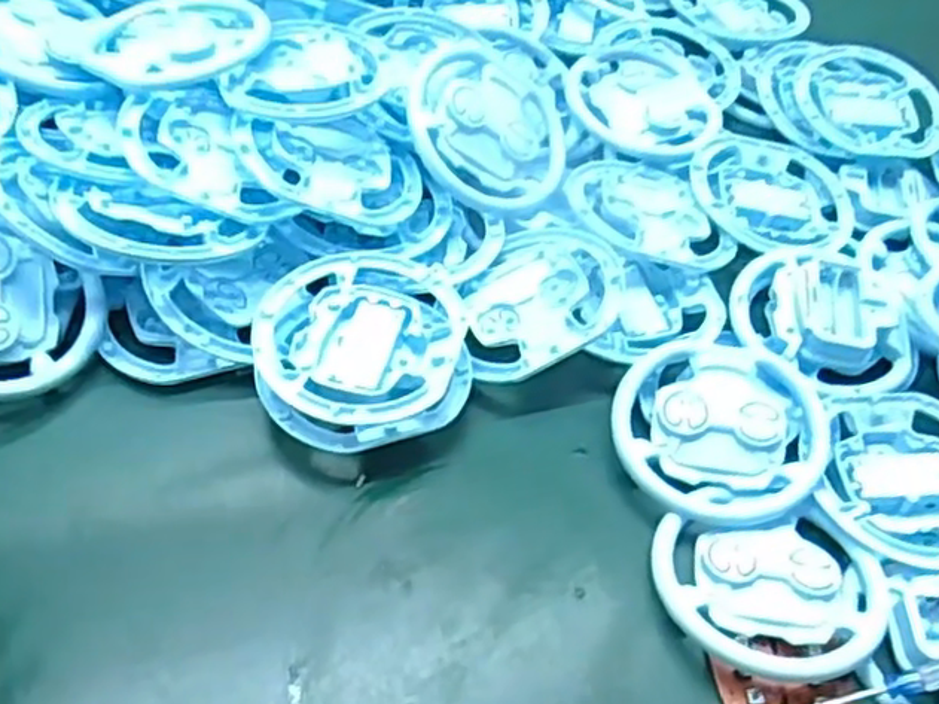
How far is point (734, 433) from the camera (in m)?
0.454
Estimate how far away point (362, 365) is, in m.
0.454
